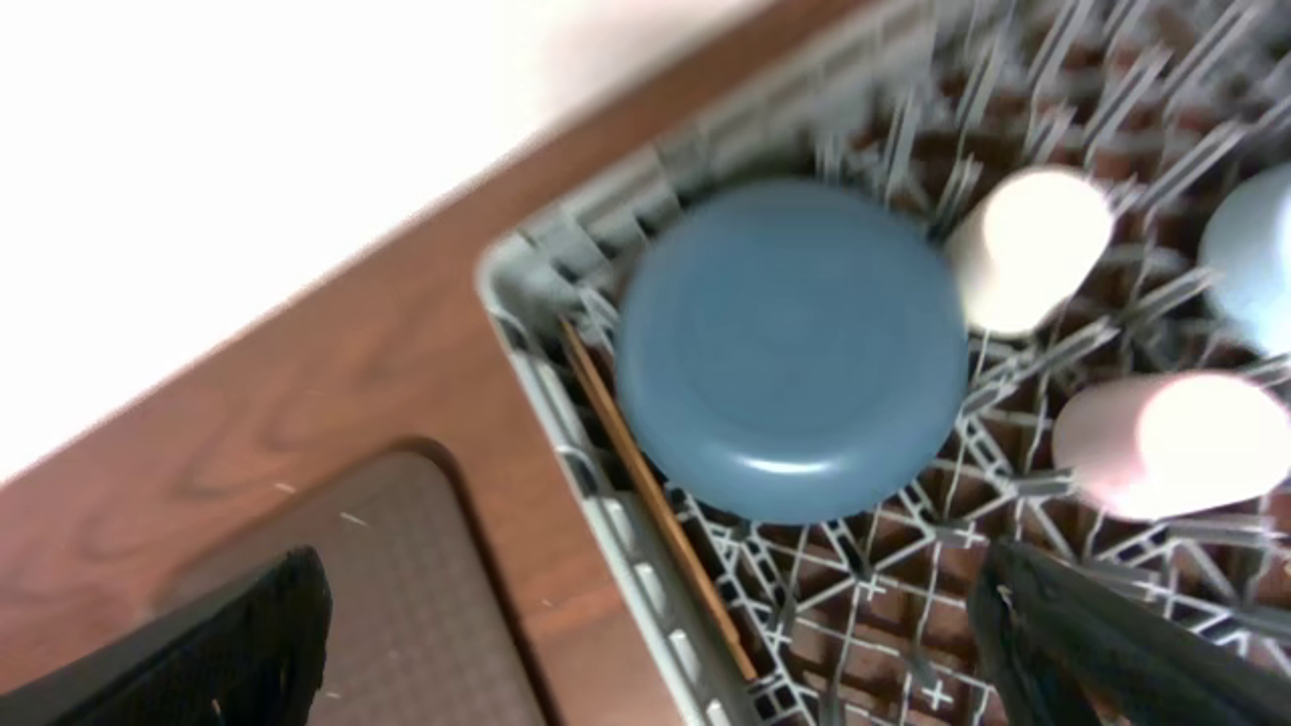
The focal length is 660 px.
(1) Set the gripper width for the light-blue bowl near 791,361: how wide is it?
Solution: About 18.0 centimetres.
